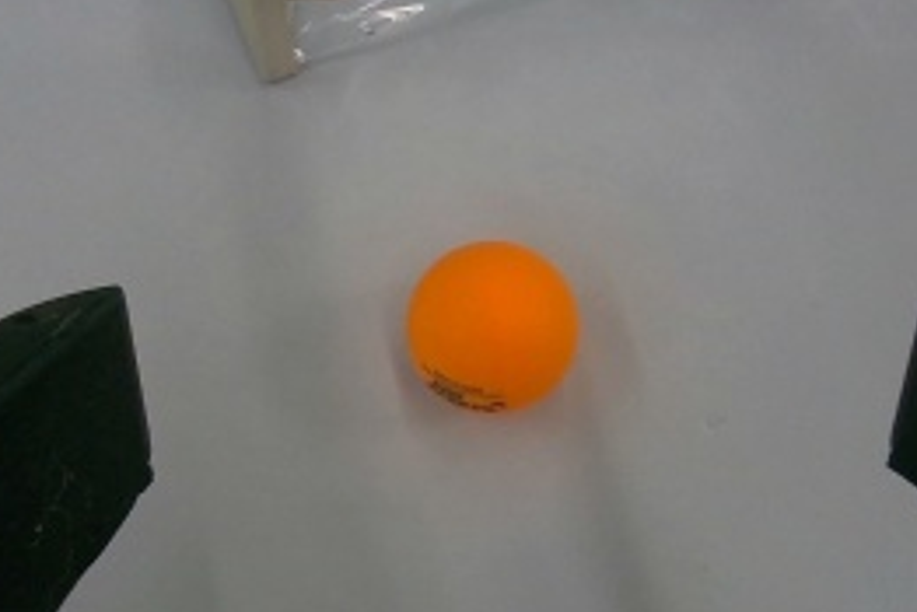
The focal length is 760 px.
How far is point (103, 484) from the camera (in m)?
0.078
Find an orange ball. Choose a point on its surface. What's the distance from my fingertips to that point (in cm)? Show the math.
Where the fingertips would meet: pixel (524, 369), depth ≈ 11.2 cm
Orange ball: pixel (495, 326), depth ≈ 16.1 cm
Forward = object depth - fingertip depth = 16.1 - 11.2 = 4.9 cm
Right of the fingertips ≈ -0.2 cm
Down from the fingertips ≈ -0.6 cm
Total distance = √(forward² + right² + down²) = √(4.9² + (-0.2)² + (-0.6)²) = 4.9 cm
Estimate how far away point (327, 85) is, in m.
0.222
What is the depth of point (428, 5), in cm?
23.0
